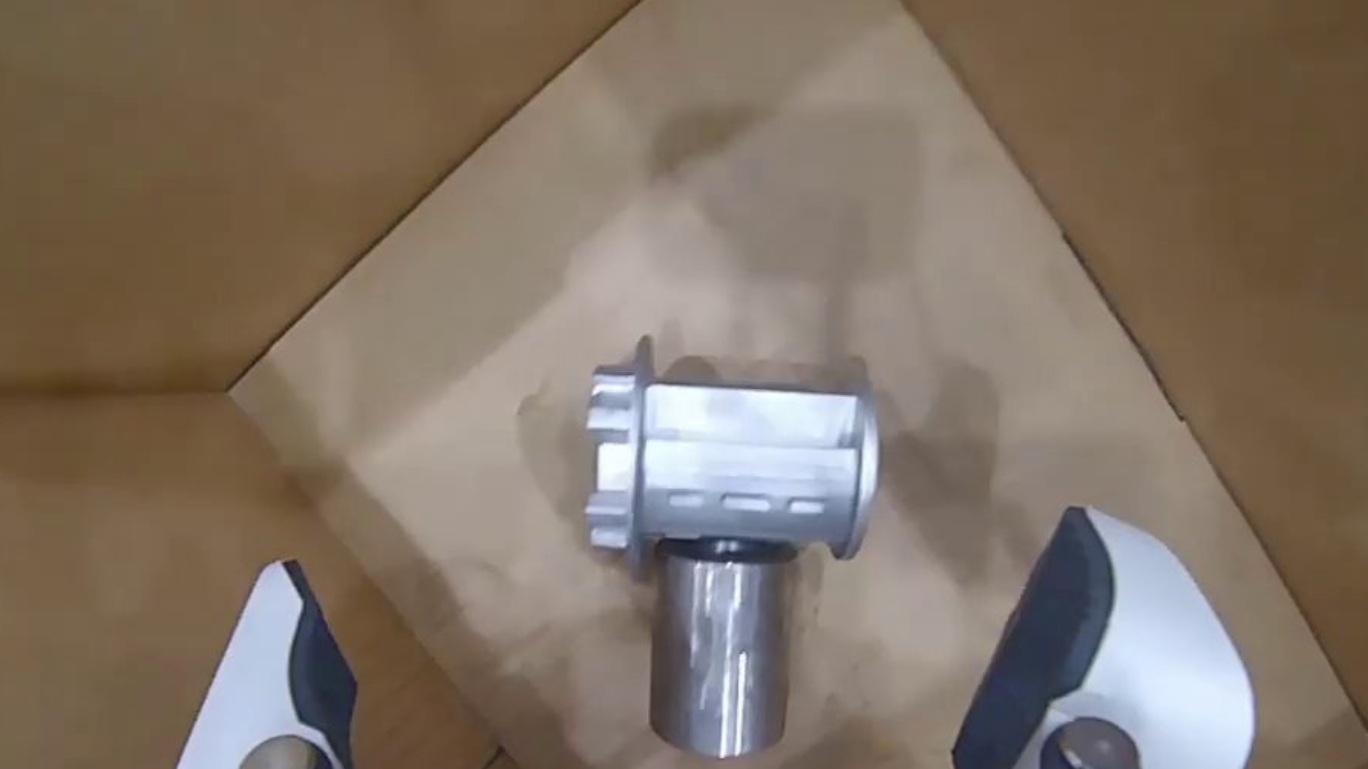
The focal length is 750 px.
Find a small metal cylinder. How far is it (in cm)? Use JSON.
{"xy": [722, 598], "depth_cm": 17.9}
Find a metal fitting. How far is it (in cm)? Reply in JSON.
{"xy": [716, 480], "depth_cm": 16.3}
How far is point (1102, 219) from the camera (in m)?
0.163
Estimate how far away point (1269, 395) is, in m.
0.145
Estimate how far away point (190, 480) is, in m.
0.192
